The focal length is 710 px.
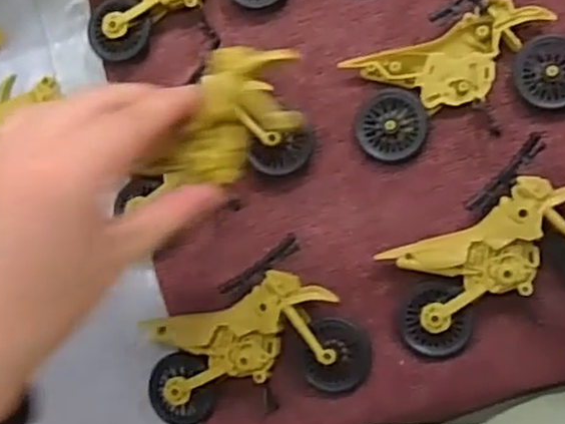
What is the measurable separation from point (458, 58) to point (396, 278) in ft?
0.387

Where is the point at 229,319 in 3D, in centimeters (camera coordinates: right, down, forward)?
(-2.7, 5.6, 37.4)

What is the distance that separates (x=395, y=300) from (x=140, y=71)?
0.640 feet

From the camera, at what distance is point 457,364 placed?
35.5cm

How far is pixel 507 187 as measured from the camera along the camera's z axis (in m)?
0.348

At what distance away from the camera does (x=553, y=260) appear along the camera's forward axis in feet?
1.132

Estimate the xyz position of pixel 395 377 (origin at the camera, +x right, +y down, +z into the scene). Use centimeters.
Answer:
(5.7, 8.4, 36.1)

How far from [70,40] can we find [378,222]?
0.708 ft

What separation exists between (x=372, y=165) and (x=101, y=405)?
7.83 inches

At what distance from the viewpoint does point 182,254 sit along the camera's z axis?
39.8 centimetres

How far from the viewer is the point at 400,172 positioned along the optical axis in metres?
0.373

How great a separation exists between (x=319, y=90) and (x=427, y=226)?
93mm

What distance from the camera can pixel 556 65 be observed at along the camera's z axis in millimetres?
352

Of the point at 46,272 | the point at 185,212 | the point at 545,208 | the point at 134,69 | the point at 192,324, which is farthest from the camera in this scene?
the point at 134,69

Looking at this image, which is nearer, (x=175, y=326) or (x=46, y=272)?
(x=46, y=272)

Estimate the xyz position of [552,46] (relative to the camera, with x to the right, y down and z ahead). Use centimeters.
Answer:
(13.6, -8.3, 35.2)

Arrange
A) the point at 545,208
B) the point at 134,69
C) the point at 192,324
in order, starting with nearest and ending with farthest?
the point at 545,208, the point at 192,324, the point at 134,69

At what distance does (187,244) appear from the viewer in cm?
39.8

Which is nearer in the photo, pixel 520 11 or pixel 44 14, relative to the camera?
pixel 520 11

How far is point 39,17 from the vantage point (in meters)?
0.438

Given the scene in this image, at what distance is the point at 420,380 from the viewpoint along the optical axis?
1.177 feet

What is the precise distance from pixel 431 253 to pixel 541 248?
0.176ft

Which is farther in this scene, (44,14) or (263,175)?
(44,14)
